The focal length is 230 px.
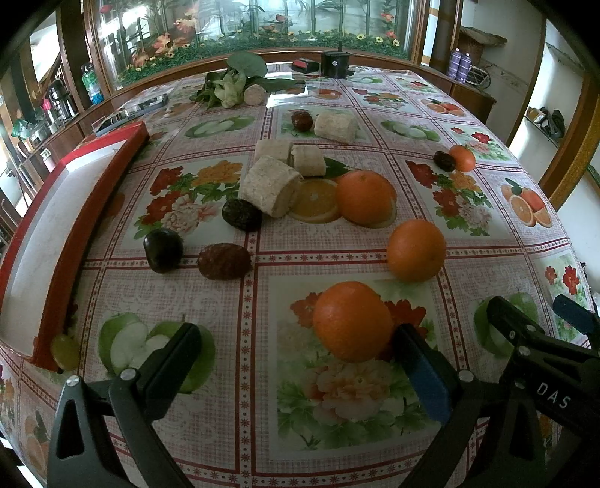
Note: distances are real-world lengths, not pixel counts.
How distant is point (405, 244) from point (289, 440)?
11.2 centimetres

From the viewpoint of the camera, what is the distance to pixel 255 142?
204mm

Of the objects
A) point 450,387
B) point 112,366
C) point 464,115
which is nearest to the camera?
point 450,387

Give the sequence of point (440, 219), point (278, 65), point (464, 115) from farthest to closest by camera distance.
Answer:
1. point (278, 65)
2. point (464, 115)
3. point (440, 219)

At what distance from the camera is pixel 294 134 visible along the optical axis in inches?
8.35

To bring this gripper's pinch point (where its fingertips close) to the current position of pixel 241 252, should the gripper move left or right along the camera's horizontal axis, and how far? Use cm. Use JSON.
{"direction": "left", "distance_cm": 2.9}

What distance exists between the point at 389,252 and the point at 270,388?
9.3 centimetres

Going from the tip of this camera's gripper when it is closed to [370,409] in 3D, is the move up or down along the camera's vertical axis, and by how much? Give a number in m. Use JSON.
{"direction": "down", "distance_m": 0.037}

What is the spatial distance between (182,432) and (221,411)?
1.04 inches

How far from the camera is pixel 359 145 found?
8.02 inches

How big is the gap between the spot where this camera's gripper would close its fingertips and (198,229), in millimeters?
88

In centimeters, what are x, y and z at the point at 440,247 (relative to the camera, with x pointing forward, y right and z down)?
(10.7, 7.8, -0.6)

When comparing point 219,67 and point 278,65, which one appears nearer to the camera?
point 278,65

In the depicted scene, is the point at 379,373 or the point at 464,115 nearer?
the point at 379,373

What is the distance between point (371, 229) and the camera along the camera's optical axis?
0.483ft

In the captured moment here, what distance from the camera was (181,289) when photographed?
0.405 ft

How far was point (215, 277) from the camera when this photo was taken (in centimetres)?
12.0

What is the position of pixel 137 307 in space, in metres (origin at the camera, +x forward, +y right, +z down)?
(0.116, -0.098, 0.030)

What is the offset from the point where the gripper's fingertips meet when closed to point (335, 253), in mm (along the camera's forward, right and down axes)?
(7, 24, -38)

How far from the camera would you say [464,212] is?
6.23 inches

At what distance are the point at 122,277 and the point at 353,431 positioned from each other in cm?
16.9

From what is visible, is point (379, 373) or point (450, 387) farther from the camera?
point (379, 373)

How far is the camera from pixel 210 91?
0.27 metres

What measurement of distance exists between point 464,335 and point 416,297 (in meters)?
0.04

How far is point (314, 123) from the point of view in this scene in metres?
0.23

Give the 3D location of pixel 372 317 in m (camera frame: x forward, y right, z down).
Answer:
(0.088, 0.031, 0.024)

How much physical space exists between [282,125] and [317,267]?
178mm
